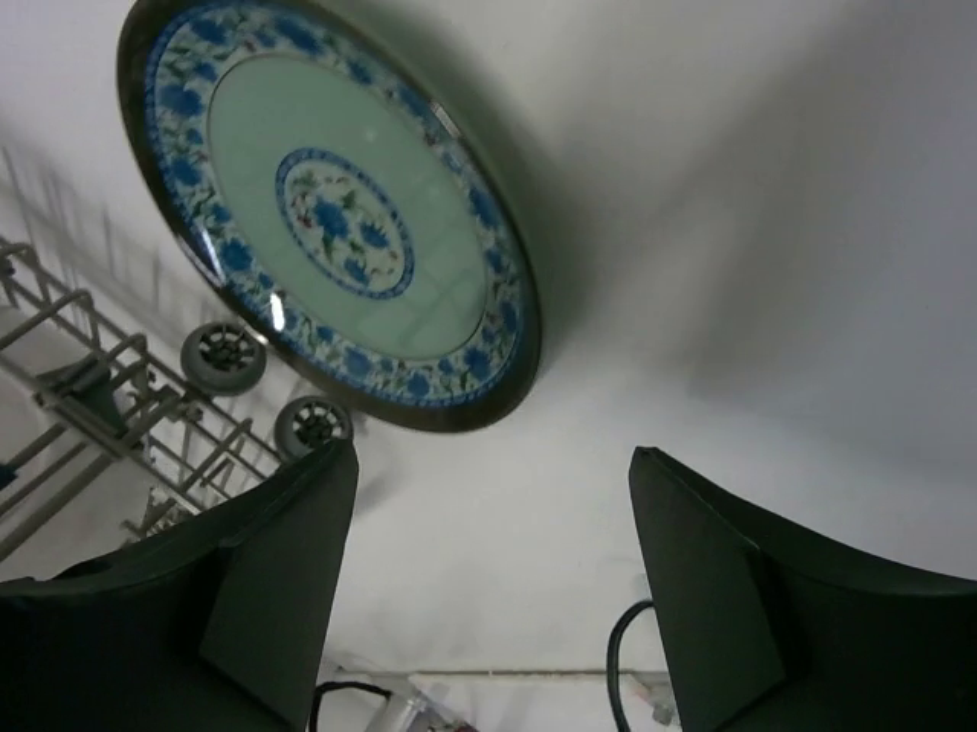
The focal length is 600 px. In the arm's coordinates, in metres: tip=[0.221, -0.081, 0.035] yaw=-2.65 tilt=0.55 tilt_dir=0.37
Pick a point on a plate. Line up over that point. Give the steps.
Plate: at (321, 189)
Going straight down, the gripper lands at: (570, 349)
Gap right in the picture ≈ -0.082 m
Gap up in the picture ≈ 0.033 m
Picture right, in the arm's axes = (cos(yaw), sin(yaw)) = (cos(-2.65), sin(-2.65)) = (-0.882, -0.472)
Picture up, in the arm's axes = (-sin(yaw), cos(yaw)) = (0.472, -0.882)
Move = gap right × picture right + gap up × picture up = -0.082 × (-0.882, -0.472) + 0.033 × (0.472, -0.882) = (0.088, 0.010) m
New position = tip + move = (0.221, -0.081) + (0.088, 0.010) = (0.309, -0.071) m
Distance to move = √(0.088² + 0.010²) = 0.089 m
Lined up already (within 0.02 m)? 0.089 ≥ 0.02, so no
